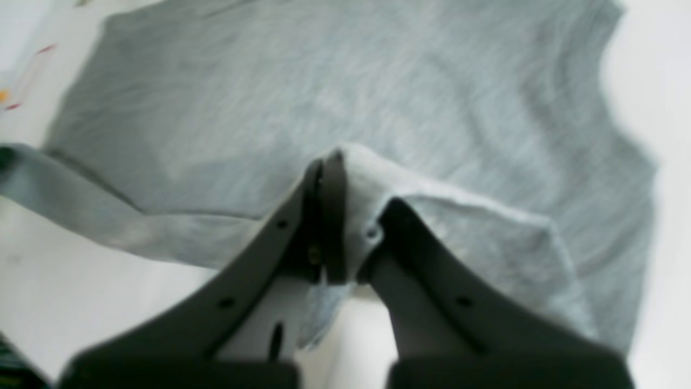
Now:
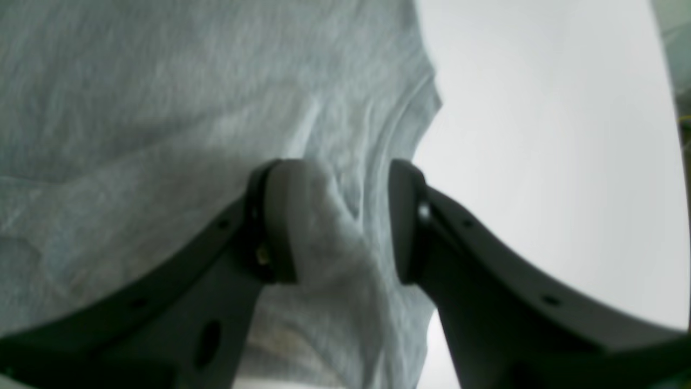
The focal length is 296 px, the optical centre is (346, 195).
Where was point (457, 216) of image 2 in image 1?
on the gripper
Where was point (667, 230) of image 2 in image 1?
out of view
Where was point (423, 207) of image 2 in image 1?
on the gripper
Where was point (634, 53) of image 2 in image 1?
out of view
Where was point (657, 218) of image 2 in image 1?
out of view
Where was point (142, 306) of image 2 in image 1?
on the gripper
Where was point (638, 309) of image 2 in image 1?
out of view
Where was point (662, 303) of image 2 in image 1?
out of view
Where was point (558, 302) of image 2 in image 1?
on the gripper
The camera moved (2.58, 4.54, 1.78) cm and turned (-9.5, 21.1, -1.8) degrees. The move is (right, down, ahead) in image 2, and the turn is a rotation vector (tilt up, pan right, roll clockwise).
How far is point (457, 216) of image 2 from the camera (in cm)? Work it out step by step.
Same point in image 1: it moves with the camera, so can't triangulate
Estimated depth ~ 8.3 cm
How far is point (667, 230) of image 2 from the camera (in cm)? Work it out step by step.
Same point in image 1: out of view, so can't triangulate
Estimated depth ~ 21.0 cm
